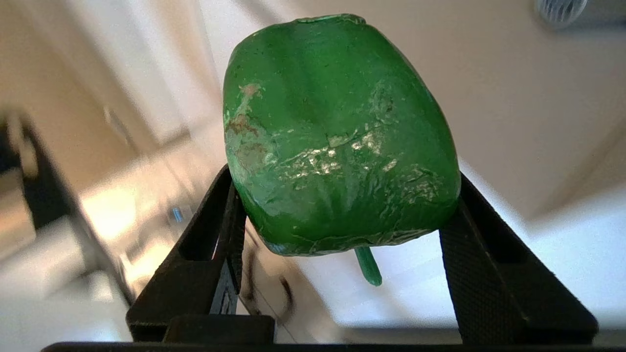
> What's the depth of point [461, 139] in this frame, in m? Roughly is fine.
It's roughly 0.25 m from the lens.
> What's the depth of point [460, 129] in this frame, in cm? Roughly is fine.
Roughly 25 cm from the viewpoint.
